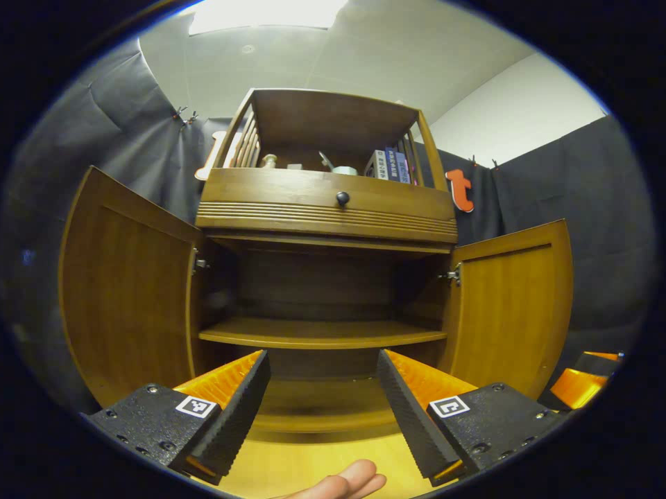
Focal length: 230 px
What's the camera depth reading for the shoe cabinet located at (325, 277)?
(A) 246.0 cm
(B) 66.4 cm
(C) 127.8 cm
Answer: B
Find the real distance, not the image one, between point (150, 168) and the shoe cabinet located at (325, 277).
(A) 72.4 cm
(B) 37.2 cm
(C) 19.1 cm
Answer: A
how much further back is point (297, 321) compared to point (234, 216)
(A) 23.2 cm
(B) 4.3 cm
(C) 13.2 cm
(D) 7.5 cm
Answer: A
